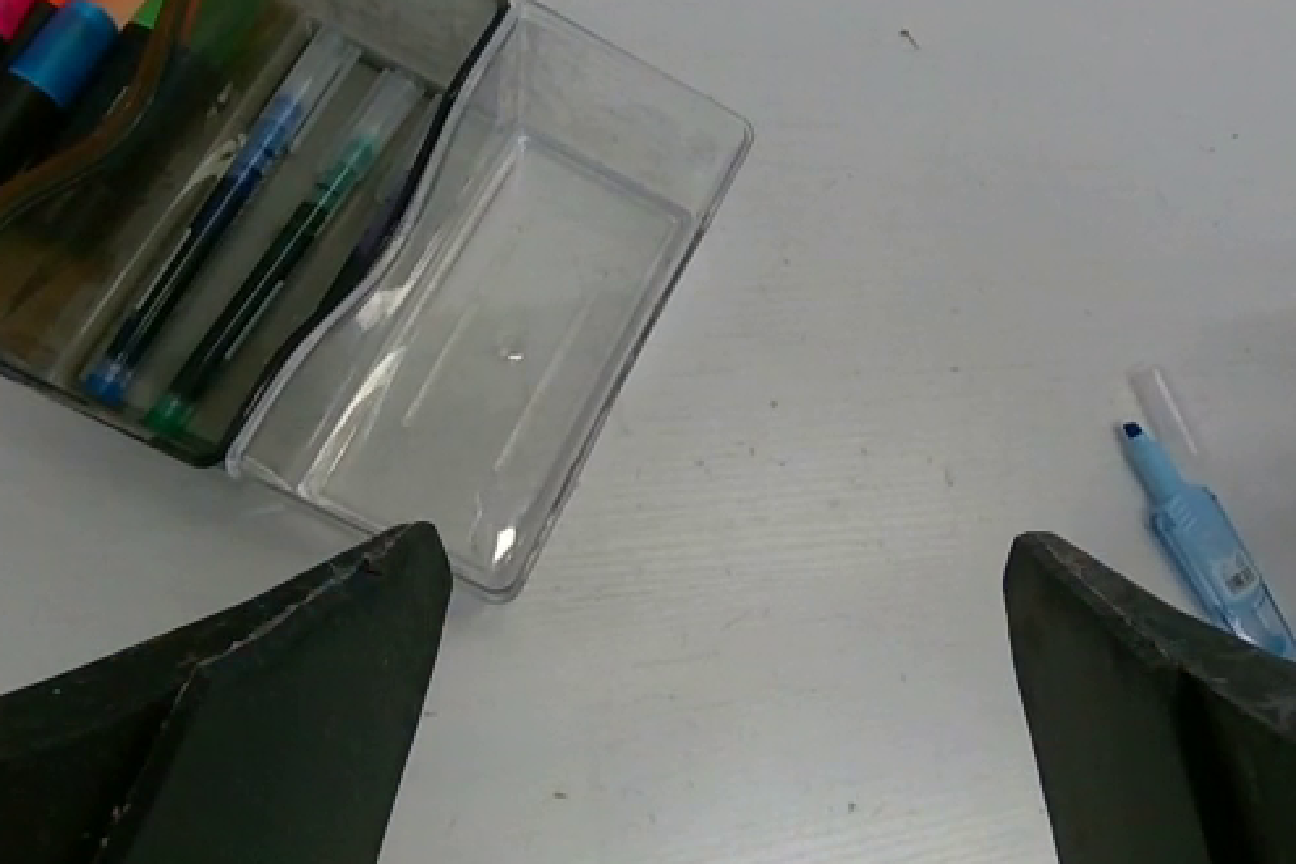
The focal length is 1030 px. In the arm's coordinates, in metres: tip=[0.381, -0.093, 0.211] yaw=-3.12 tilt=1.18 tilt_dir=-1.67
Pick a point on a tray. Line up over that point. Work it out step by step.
Tray: pixel (634, 336)
Spot straight below the gripper: (586, 652)
Gap right in the image ≈ 0.011 m
Gap up in the image ≈ 0.107 m
Image right, in the arm's axes = (cos(yaw), sin(yaw)) = (cos(-3.12), sin(-3.12)) = (-1.000, -0.022)
Image up, in the arm's axes = (-sin(yaw), cos(yaw)) = (0.022, -1.000)
Move = gap right × image right + gap up × image up = 0.011 × (-1.000, -0.022) + 0.107 × (0.022, -1.000) = (-0.009, -0.107) m
New position = tip + move = (0.381, -0.093) + (-0.009, -0.107) = (0.372, -0.200) m
Distance to move = √((-0.009)² + (-0.107)²) = 0.107 m
Lined up before the move (within 0.02 m)? 0.107 ≥ 0.02, so no
